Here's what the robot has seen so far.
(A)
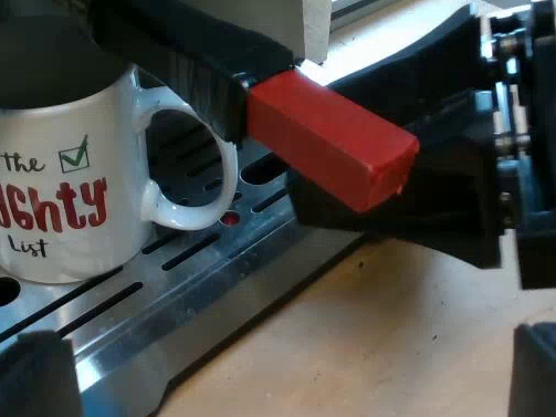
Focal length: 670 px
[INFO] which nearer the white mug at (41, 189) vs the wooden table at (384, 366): the white mug
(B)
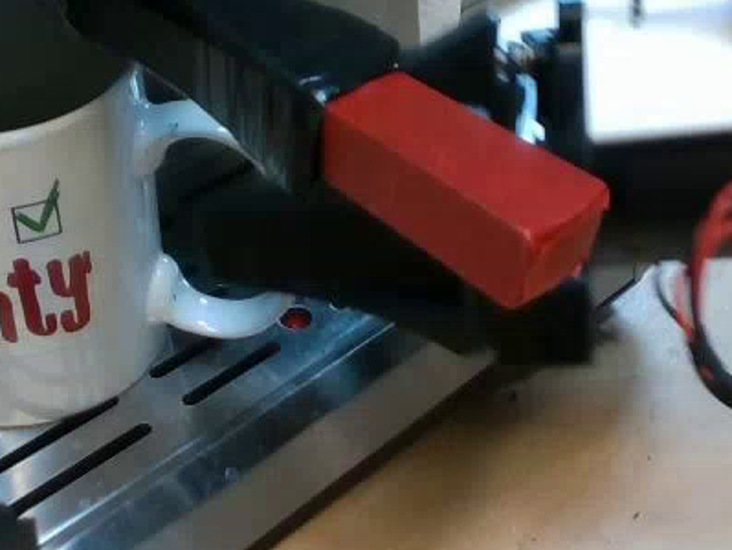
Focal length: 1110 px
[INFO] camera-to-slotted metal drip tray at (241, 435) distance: 0.32 metres
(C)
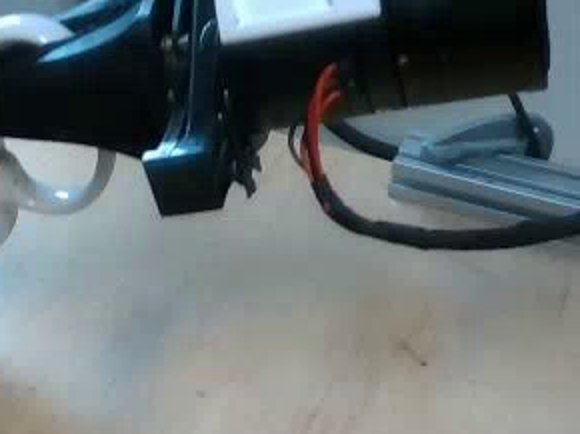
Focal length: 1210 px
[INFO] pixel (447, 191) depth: 0.59 metres
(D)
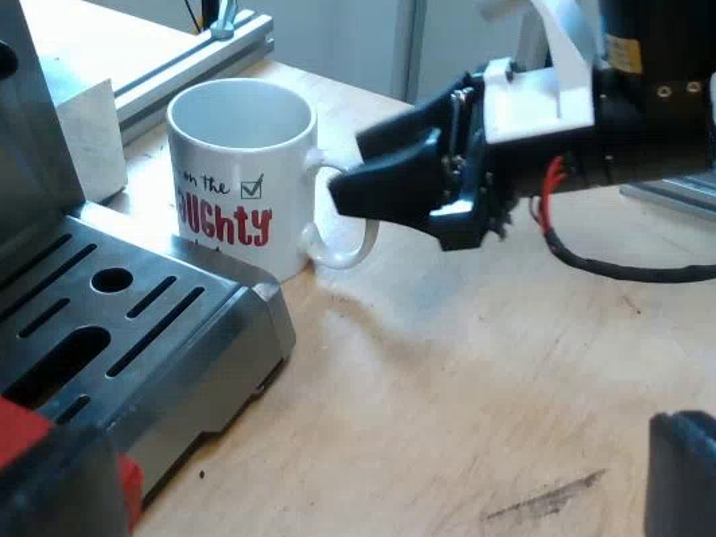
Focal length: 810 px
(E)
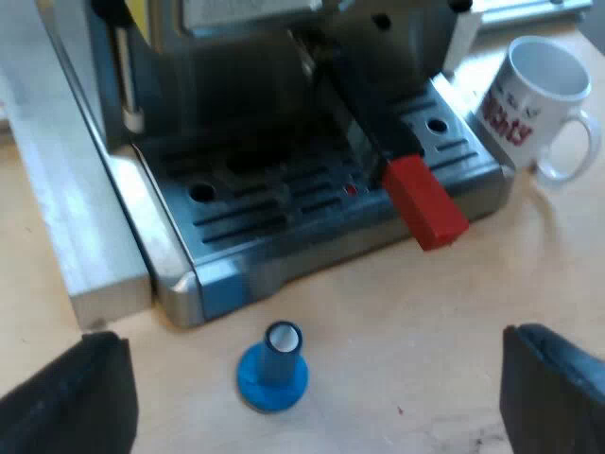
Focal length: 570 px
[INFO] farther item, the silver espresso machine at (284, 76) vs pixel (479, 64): pixel (479, 64)
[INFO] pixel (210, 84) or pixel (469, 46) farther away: pixel (469, 46)
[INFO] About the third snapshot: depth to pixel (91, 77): 0.40 metres
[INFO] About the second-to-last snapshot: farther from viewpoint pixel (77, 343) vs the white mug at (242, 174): the white mug at (242, 174)
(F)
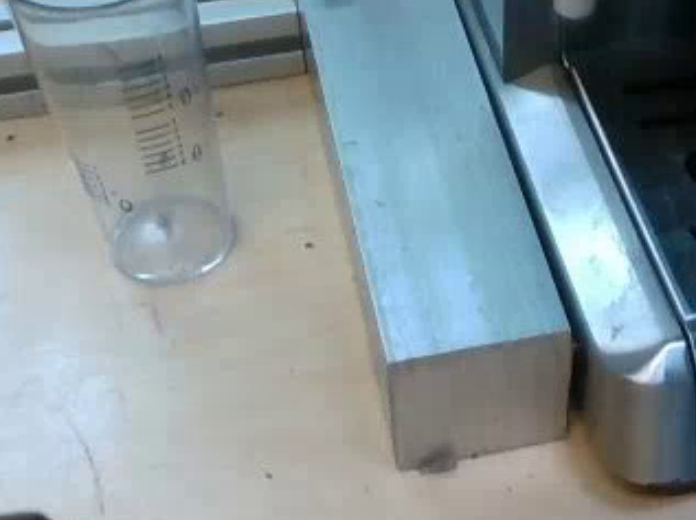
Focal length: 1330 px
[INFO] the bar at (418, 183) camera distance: 0.39 metres
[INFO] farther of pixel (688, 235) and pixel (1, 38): pixel (1, 38)
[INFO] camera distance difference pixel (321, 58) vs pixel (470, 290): 0.08 metres
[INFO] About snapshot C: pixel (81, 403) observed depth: 0.45 metres
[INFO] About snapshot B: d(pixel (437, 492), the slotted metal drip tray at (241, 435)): 0.08 metres
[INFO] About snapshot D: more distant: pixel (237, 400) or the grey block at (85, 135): the grey block at (85, 135)
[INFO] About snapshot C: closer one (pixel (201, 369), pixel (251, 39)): pixel (251, 39)
